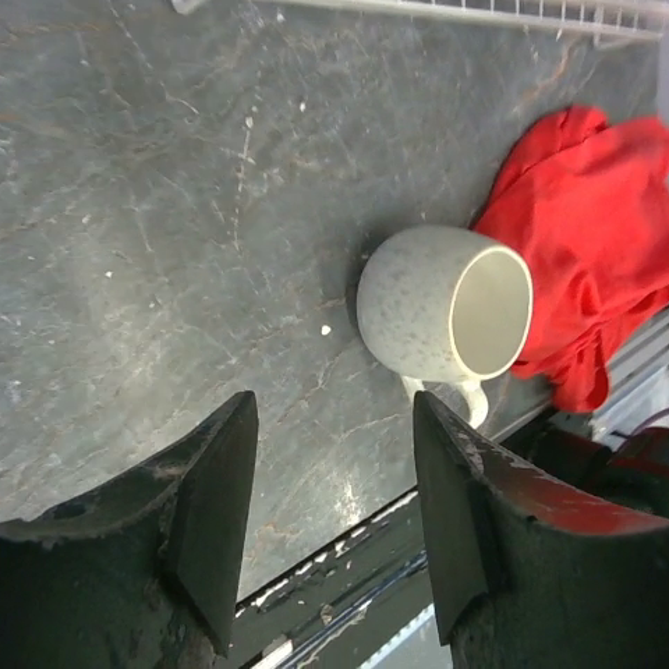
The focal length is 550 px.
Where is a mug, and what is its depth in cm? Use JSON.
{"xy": [446, 296], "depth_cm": 28.8}
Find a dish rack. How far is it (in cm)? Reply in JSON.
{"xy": [616, 21], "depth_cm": 48.6}
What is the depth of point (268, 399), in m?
0.33
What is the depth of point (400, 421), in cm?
40.5
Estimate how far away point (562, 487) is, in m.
0.09
